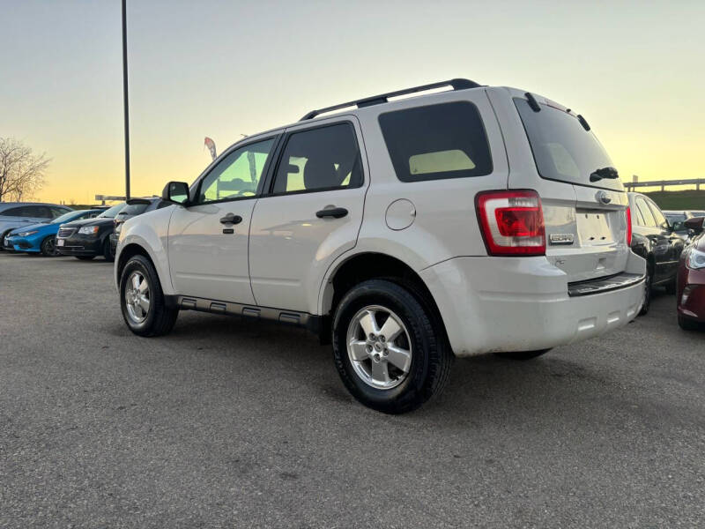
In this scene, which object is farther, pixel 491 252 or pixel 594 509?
pixel 491 252

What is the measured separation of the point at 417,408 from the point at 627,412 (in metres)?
1.32

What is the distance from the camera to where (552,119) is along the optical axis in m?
3.41

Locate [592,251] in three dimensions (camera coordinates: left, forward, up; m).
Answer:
(-1.44, 3.30, 0.08)

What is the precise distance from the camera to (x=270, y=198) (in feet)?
13.5

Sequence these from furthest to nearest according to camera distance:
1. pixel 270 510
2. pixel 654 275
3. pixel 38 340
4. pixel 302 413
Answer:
pixel 654 275 → pixel 38 340 → pixel 302 413 → pixel 270 510

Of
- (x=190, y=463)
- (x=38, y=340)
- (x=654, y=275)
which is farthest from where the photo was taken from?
(x=654, y=275)

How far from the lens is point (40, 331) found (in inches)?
220

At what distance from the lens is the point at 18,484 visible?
94.1 inches

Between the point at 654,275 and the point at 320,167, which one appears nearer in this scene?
the point at 320,167

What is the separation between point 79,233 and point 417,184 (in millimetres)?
12754

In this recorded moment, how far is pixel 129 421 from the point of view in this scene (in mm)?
3137

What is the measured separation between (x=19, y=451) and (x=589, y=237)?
130 inches

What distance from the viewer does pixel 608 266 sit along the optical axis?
3504 millimetres

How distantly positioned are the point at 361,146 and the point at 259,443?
1.92 meters

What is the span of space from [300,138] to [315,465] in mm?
2427

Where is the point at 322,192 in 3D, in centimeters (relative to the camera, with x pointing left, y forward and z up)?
(21, 375, 49)

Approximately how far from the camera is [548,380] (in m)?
4.01

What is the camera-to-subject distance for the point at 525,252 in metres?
2.83

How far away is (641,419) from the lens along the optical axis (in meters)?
3.25

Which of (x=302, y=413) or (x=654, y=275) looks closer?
(x=302, y=413)

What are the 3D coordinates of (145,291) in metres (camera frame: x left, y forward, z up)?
(1.99, 5.30, -0.26)

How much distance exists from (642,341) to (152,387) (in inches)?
177
